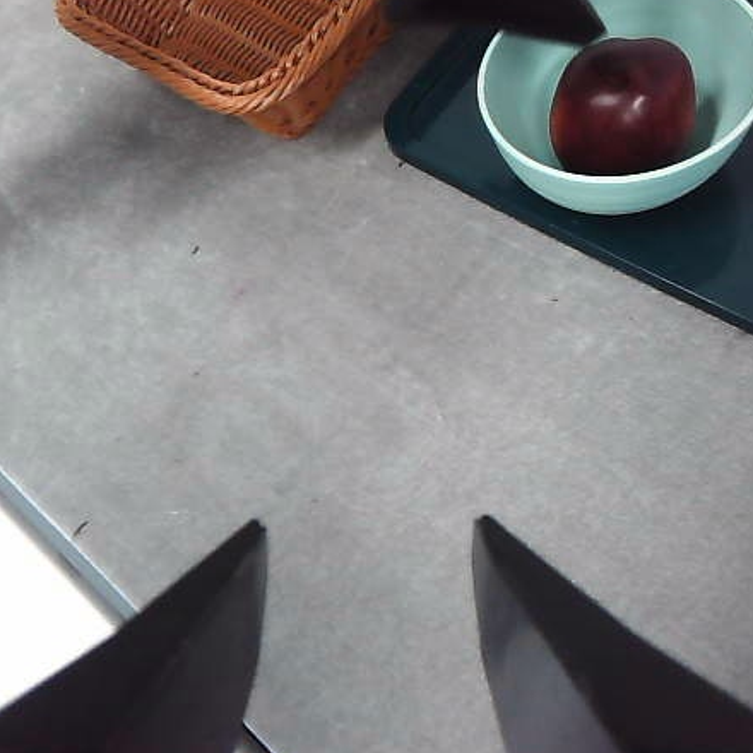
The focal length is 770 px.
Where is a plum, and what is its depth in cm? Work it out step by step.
Position in the image: (623, 105)
Opposite edges: (551, 106), (695, 106)
Apparent size = 695 − 551 = 144 px
Actual size ≈ 5.9 cm
Depth = focal length × actual size ÷ apparent size = 770 × 5.9 ÷ 144 = 31.5 cm
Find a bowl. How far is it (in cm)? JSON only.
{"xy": [728, 52], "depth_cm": 34.0}
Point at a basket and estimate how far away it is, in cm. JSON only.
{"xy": [216, 17], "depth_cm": 49.4}
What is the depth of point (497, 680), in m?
0.105
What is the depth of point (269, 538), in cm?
34.2
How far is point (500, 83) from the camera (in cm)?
35.8
